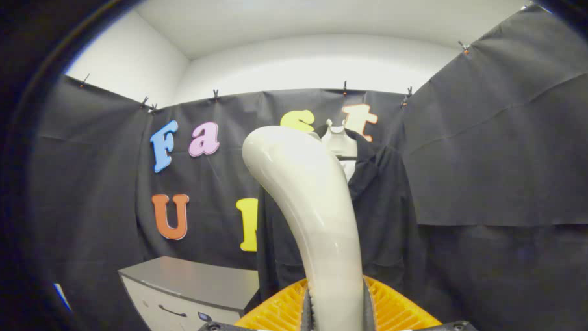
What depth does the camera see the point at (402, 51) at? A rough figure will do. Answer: Around 128 cm.
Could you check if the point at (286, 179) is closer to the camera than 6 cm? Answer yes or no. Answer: no
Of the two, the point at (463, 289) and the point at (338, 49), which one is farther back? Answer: I think the point at (338, 49).
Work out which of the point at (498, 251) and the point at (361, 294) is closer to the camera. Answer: The point at (361, 294) is nearer.
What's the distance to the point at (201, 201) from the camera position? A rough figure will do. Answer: It's about 98 cm away.
